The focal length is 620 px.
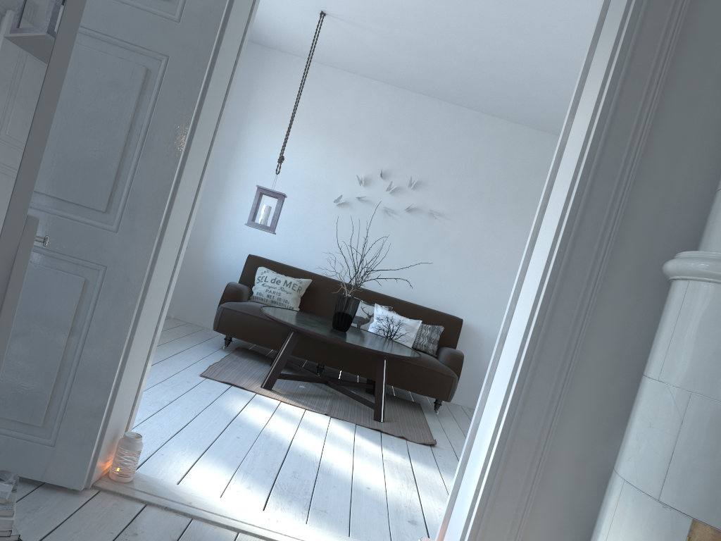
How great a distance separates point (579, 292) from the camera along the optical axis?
211 cm

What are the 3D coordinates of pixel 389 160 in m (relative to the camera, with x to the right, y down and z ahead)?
(0.28, -1.19, 6.12)

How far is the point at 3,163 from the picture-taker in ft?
4.72

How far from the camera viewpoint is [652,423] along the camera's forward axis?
71.9 inches

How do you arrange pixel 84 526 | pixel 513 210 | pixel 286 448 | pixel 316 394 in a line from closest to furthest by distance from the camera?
pixel 84 526, pixel 286 448, pixel 316 394, pixel 513 210

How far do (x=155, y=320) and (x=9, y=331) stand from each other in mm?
906

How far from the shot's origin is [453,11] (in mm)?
4134

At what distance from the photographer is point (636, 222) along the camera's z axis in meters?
2.16

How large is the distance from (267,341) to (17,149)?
380 cm

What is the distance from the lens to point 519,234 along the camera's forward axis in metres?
6.13

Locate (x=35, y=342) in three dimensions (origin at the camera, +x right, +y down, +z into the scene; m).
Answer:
(-1.06, 0.20, 2.04)

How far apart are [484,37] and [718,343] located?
10.8 ft

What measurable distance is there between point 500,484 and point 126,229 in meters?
1.52

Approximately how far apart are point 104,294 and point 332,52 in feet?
13.9

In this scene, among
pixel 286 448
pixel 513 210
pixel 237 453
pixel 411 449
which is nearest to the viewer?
pixel 237 453

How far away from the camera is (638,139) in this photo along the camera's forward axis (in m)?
2.09

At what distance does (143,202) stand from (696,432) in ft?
5.90

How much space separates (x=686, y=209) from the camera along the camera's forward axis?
215 centimetres

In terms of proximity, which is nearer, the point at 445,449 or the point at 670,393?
the point at 670,393

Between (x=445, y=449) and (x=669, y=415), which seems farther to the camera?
(x=445, y=449)

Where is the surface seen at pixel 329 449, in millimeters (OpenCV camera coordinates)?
(-170, 926, 3460)

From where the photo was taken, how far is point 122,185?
2056 millimetres

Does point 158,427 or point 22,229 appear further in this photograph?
point 158,427
